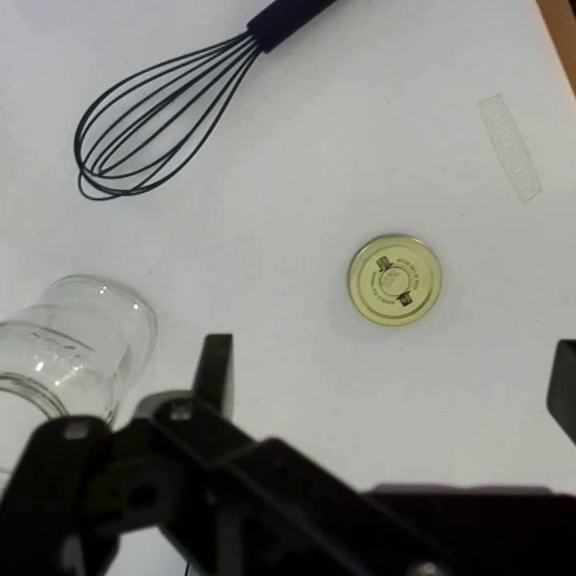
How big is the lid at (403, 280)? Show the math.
Physical span ≈ 6.7 cm
Edges: (348, 280), (441, 280)
Apparent span = 441 - 348 = 93 px
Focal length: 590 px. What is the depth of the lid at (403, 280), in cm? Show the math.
Depth = focal length × physical span / apparent span = 590 × 6.7 / 93 = 42.5 cm
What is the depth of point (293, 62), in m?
0.387
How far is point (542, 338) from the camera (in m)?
0.440
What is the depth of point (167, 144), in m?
0.398
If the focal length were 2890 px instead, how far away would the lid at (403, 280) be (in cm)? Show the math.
Depth = focal length × physical span / apparent span = 2890 × 6.7 / 93 = 208.2 cm
